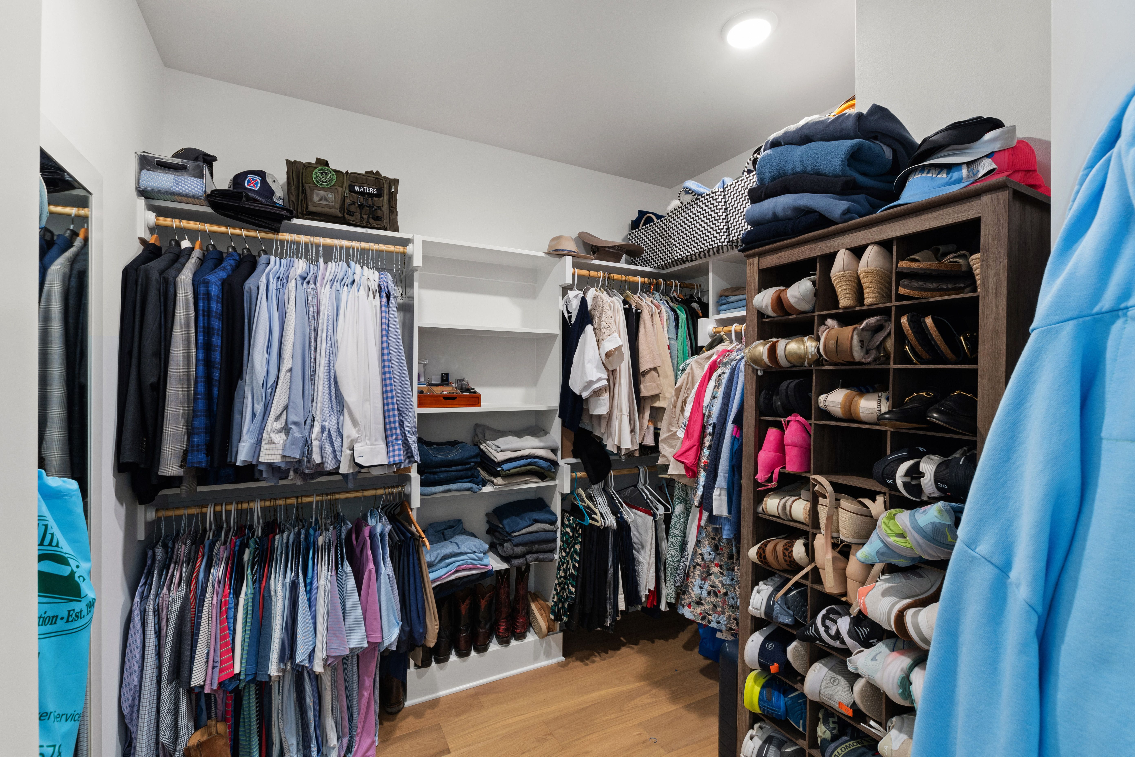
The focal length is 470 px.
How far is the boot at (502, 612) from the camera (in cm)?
249.4
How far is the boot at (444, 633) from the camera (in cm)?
234.8
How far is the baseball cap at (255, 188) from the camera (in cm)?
190.3
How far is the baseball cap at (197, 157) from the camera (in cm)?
186.8
